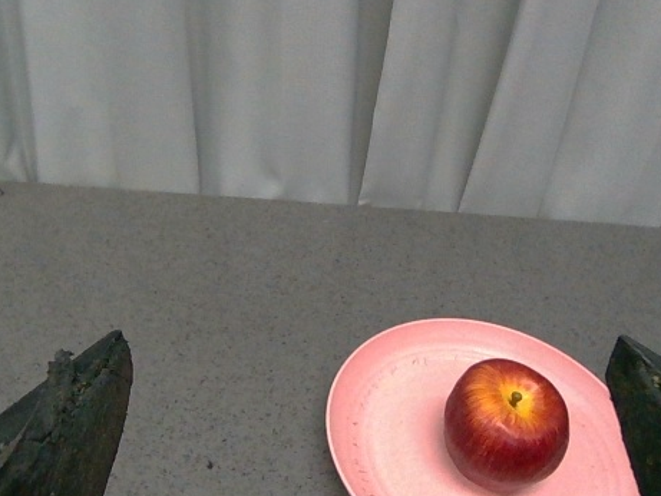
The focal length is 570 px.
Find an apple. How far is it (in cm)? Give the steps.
Pixel: (505, 415)
Edges: (477, 483), (534, 370)
Size in pixels = √((534 − 477)² + (483 − 370)²) = 127 px
Real size ≈ 8.3 cm
Distance from the camera = focal length × real size ÷ size in pixels = 570 × 8.3 ÷ 127 = 37.3 cm
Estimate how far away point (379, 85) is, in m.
0.65
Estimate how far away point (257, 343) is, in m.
0.51
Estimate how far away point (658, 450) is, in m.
0.09
